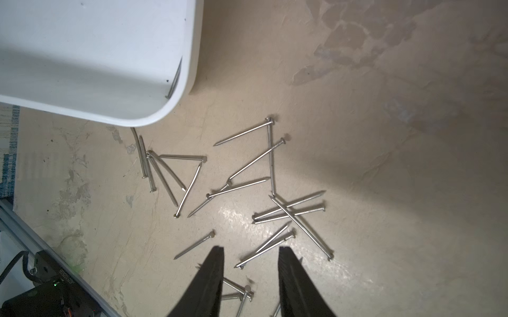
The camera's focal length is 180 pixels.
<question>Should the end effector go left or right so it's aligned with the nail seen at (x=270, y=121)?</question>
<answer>Right</answer>
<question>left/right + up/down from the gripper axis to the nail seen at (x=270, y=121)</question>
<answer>Right 18 millimetres / up 39 millimetres</answer>
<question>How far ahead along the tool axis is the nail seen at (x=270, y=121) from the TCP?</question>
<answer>About 109 millimetres</answer>
